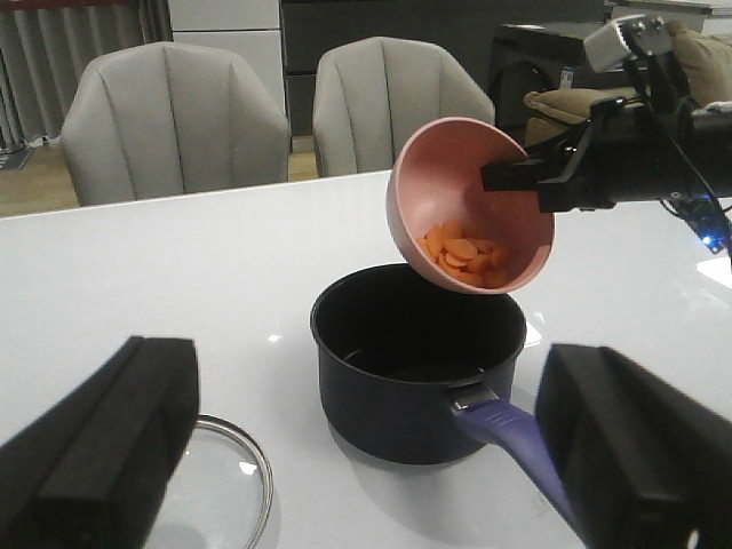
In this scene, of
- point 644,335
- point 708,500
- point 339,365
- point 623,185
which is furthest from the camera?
point 644,335

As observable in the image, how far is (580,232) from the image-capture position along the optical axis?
2.581 feet

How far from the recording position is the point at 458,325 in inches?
20.36

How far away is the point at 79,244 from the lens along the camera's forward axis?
0.751m

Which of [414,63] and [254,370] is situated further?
[414,63]

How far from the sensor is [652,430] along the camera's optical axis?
0.081 metres

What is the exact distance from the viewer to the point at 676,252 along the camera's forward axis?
73.4cm

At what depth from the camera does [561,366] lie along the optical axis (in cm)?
9.8

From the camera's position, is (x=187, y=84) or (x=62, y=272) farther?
(x=187, y=84)

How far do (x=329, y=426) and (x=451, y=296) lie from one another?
0.156 metres

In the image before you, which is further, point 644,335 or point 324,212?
point 324,212

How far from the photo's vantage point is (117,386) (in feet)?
0.293

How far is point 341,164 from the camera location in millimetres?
1377

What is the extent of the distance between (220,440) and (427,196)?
254 millimetres

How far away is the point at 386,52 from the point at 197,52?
1.538 ft

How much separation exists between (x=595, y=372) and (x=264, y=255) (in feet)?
2.157

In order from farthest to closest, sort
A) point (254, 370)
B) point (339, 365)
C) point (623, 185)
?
point (254, 370) > point (339, 365) > point (623, 185)

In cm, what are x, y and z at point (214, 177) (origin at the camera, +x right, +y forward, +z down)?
(-37.3, 137.5, -17.5)

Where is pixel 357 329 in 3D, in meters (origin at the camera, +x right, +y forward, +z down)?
(-0.009, 0.528, 0.076)

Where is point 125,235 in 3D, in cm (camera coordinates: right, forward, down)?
(-33.3, 77.6, -1.9)

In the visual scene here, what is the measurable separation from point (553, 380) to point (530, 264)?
316 millimetres

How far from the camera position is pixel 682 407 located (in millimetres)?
79

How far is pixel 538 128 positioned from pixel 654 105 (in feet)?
5.497
